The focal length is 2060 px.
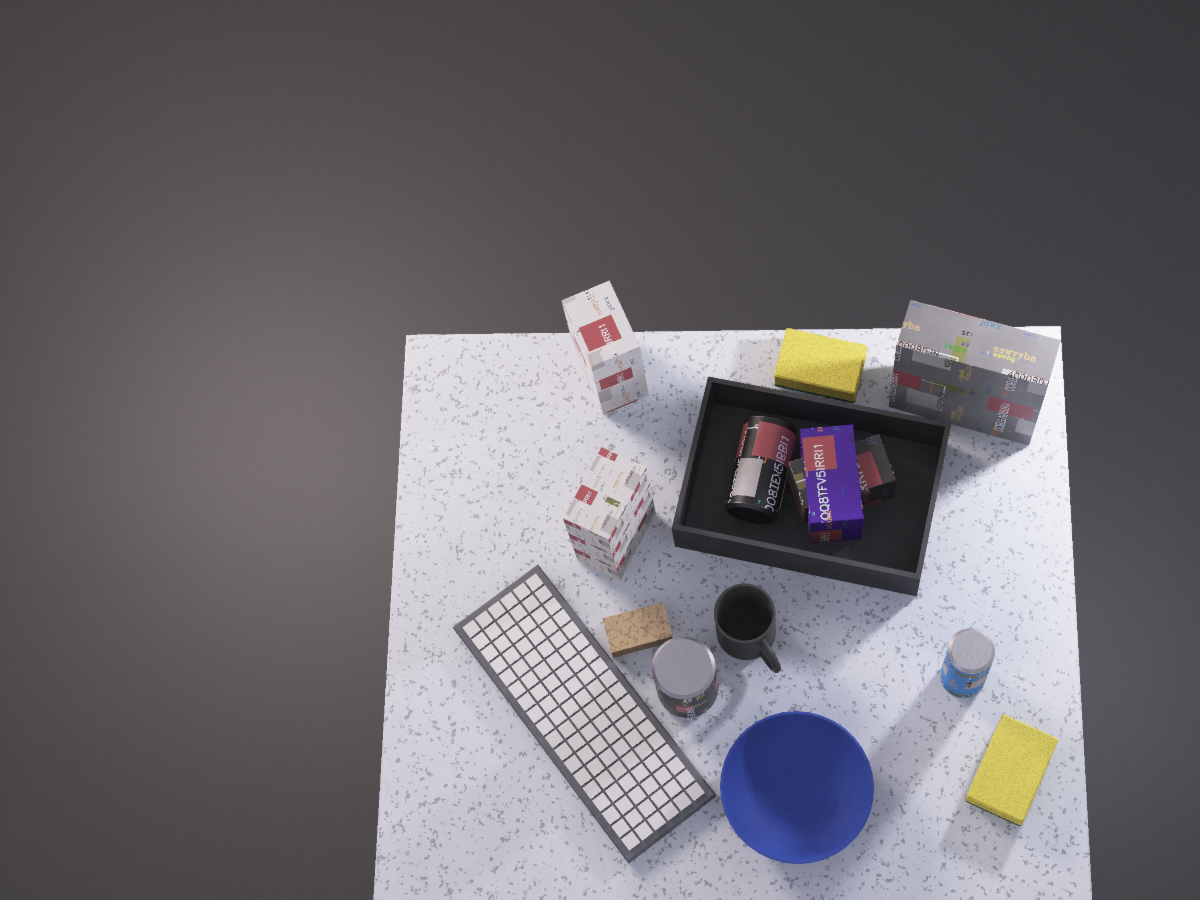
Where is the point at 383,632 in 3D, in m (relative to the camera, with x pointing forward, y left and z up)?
(3.403, 0.357, -0.301)

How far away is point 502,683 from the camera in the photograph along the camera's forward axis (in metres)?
2.488

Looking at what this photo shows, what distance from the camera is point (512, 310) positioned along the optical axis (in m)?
3.576

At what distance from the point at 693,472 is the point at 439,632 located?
1.207 ft

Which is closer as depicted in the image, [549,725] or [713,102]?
[549,725]

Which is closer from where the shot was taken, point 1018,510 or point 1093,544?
point 1018,510

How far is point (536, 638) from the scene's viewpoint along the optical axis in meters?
2.500

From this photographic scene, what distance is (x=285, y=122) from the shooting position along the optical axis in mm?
3739

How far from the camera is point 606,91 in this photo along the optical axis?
3.703 metres

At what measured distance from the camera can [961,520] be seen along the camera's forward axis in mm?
2520

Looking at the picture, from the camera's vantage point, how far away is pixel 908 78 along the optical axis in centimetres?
365.8

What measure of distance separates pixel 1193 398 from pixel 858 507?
118.9cm

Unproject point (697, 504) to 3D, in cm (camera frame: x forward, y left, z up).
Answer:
(255.3, -12.1, -6.7)

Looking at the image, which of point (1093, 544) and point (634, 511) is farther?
point (1093, 544)

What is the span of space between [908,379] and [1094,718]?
1.018 meters

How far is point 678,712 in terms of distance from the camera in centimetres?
244.2

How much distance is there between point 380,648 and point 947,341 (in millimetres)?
1344
